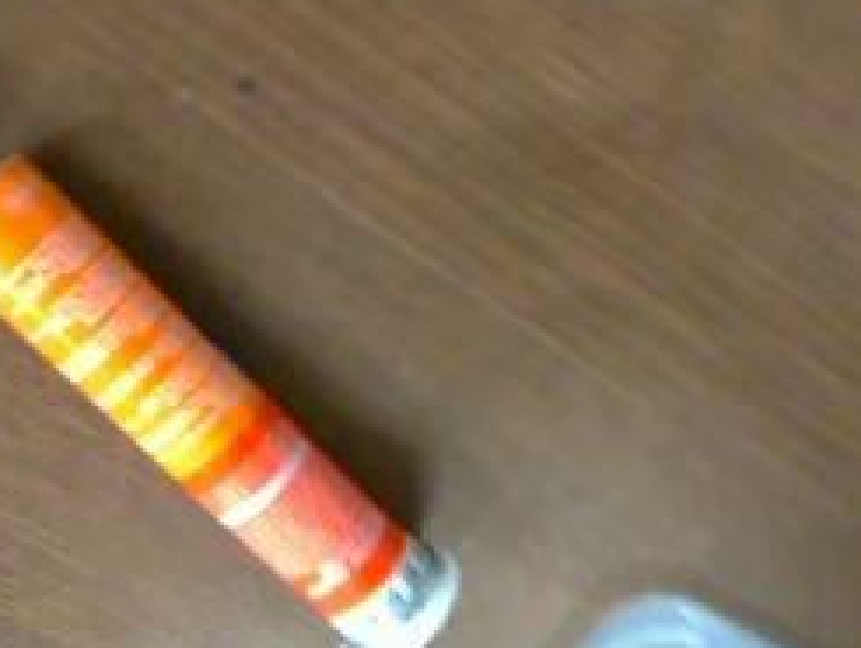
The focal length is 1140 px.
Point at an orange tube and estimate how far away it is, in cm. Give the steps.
Position in the image: (19, 243)
Endpoints: (156, 460), (239, 375)
Apparent size = √((239 − 156)² + (460 − 375)²) = 119 px
Real size ≈ 2.6 cm
Depth = focal length × real size ÷ apparent size = 1140 × 2.6 ÷ 119 = 24.9 cm
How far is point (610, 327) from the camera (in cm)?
27.7
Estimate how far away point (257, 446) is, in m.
0.247
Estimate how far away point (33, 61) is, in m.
0.251
